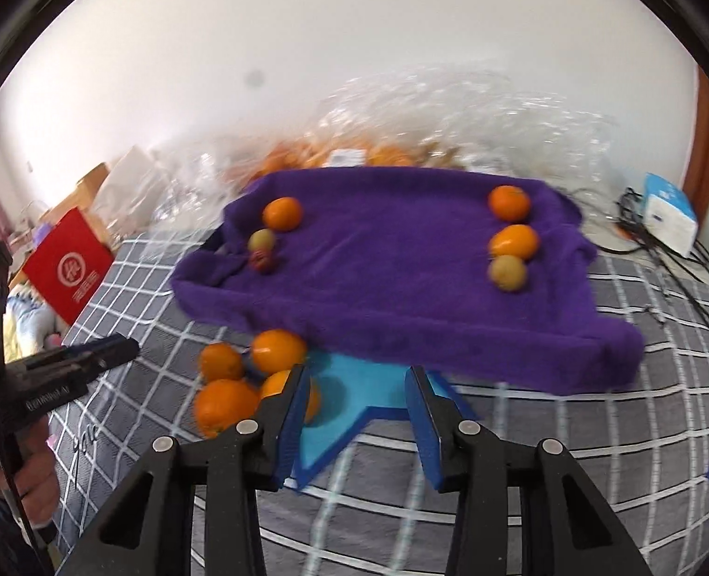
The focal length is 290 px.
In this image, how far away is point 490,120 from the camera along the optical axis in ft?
0.969

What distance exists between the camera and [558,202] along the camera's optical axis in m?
0.223

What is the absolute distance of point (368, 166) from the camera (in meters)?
0.304

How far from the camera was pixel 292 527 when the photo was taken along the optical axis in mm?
111

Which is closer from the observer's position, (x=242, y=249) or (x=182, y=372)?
(x=182, y=372)

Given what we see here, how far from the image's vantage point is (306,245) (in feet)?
0.876

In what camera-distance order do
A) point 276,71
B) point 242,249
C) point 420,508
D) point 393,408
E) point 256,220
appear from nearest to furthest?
point 420,508
point 393,408
point 242,249
point 256,220
point 276,71

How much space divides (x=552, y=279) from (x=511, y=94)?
270 millimetres

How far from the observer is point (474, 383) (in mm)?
157

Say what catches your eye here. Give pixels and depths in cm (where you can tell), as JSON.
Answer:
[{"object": "small red fruit", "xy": [262, 261], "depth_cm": 23.6}, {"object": "oval orange fruit", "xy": [514, 242], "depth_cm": 19.9}, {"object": "purple towel", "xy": [397, 272], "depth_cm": 22.5}, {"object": "yellow-green fruit", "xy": [508, 272], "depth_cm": 18.4}, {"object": "blue-white box", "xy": [668, 216]}]

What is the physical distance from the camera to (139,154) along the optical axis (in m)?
0.417

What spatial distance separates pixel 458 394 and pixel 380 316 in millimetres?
67

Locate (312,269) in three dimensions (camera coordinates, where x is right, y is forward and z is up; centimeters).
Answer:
(-3.6, 24.2, 1.6)

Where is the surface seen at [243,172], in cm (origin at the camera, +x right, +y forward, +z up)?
(-15.5, 35.8, 16.2)

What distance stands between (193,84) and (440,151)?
1.654ft

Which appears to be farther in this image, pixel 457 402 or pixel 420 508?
pixel 457 402

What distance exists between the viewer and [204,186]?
1.145 feet

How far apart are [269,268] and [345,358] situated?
0.108 m
